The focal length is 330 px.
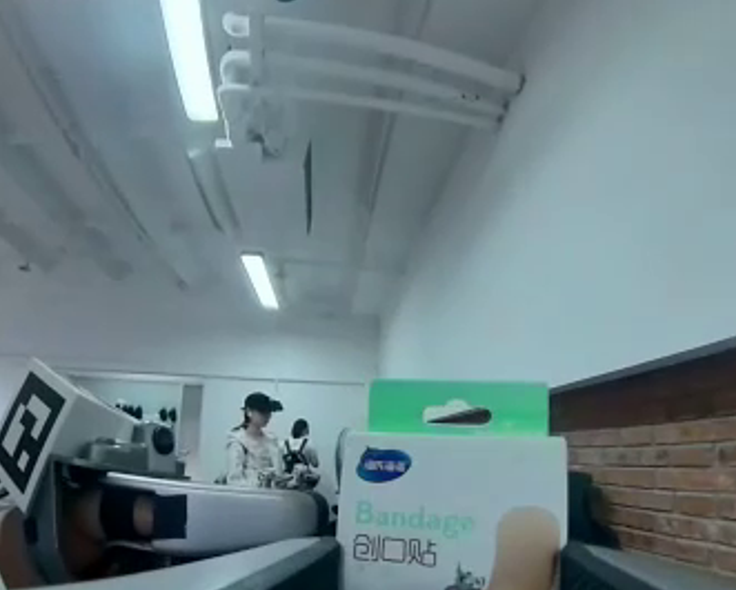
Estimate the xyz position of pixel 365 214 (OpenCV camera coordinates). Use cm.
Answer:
(-3.1, -74.1, 321.0)

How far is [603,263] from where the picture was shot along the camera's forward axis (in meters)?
0.79

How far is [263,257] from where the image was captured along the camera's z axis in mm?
3485

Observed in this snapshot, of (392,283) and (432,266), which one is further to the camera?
(392,283)

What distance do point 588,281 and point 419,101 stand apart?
4.309 ft

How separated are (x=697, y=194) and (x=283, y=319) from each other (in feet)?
15.97

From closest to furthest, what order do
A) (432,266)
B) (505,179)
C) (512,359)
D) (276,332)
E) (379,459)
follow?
(379,459) < (512,359) < (505,179) < (432,266) < (276,332)

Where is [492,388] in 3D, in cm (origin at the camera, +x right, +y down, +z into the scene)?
(3.8, 2.8, 9.4)

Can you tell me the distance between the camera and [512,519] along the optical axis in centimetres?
7.1

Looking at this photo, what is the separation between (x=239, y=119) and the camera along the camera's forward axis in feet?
6.33

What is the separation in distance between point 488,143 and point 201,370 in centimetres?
452.9

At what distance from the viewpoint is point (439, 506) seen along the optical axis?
7.7 cm

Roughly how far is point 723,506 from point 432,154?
2550 millimetres

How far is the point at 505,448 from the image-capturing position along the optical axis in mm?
81

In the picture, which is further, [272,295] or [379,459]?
[272,295]

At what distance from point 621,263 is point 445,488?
904mm

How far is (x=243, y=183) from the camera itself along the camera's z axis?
2522mm

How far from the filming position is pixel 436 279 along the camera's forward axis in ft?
8.17

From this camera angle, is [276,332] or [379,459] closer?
[379,459]

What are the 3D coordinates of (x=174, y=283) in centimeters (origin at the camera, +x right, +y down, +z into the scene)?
(-291.7, -26.0, 505.1)

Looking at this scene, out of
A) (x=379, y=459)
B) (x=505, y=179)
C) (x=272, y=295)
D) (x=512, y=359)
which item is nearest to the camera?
(x=379, y=459)

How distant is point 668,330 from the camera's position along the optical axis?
1.757 feet

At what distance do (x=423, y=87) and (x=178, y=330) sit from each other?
4614mm
